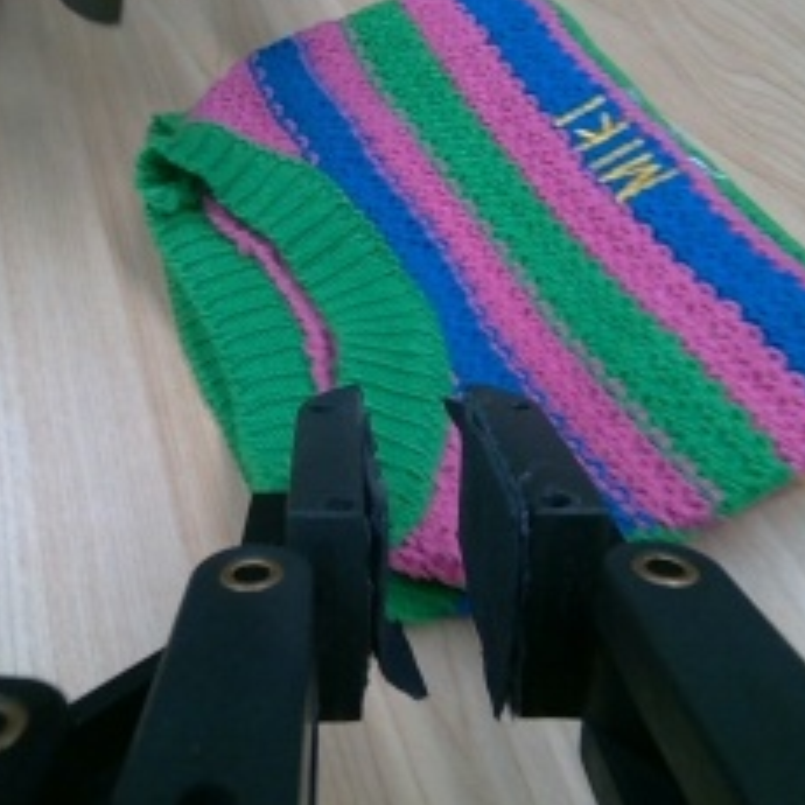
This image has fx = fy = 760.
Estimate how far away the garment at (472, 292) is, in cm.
17.3
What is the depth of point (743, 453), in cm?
14.2
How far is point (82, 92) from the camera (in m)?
0.227
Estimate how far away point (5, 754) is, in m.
0.054
